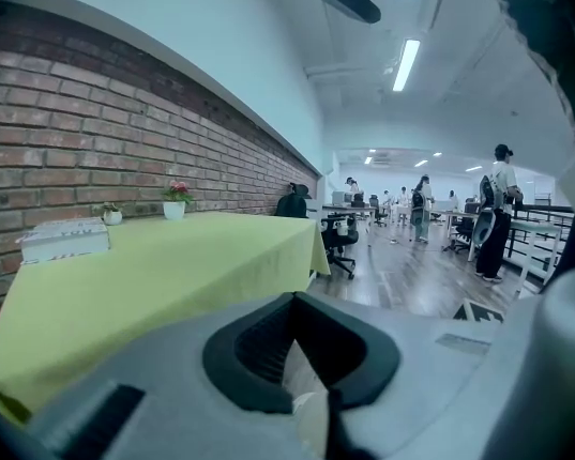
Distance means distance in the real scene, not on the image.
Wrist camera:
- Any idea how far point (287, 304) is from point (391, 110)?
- 432.2 cm or so.
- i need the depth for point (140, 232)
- Depth: 32.6 cm.
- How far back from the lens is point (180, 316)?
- 12.0 cm, roughly.
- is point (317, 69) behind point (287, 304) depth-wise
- yes
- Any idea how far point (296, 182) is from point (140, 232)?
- About 206.4 cm, straight-line.
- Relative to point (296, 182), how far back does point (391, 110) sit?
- Roughly 43.2 cm farther from the camera.
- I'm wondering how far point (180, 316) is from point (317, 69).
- approx 281.1 cm
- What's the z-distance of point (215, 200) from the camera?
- 89.3 cm, roughly.
